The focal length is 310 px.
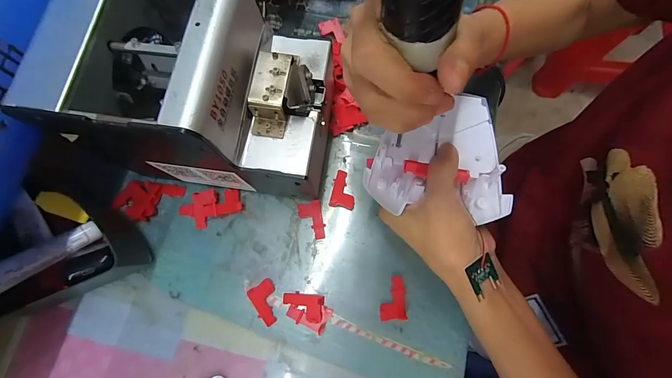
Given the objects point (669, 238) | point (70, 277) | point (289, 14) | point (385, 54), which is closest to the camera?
point (385, 54)

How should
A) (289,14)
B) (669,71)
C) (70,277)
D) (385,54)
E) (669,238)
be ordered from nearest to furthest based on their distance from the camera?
1. (385,54)
2. (669,238)
3. (669,71)
4. (70,277)
5. (289,14)

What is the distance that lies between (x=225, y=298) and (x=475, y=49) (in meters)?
0.280

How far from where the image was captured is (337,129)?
32.0 cm

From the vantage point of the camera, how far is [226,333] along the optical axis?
28.1 centimetres

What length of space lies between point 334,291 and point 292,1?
1.110 feet

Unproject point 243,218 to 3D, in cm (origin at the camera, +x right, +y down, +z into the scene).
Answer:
(-9.2, 3.0, 30.7)

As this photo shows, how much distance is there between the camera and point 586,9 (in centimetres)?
27.8

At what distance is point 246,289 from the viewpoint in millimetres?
288

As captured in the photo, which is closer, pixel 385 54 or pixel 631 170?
pixel 385 54

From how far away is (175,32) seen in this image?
0.264m

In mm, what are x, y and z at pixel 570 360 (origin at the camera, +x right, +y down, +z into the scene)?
(264, 193, 347)

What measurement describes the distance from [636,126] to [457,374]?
24.0cm

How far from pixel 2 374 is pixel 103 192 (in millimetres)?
179

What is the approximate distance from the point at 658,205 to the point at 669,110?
0.226ft

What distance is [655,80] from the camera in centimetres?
21.9

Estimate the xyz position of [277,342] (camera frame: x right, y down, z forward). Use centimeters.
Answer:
(-5.3, 13.8, 27.8)

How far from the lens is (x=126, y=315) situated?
288mm

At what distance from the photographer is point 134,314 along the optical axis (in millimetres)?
288

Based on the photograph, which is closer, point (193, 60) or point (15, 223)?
point (193, 60)

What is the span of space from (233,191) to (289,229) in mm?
68

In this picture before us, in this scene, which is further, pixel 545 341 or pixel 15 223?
pixel 15 223

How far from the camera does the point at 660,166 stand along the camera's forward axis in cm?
19.9
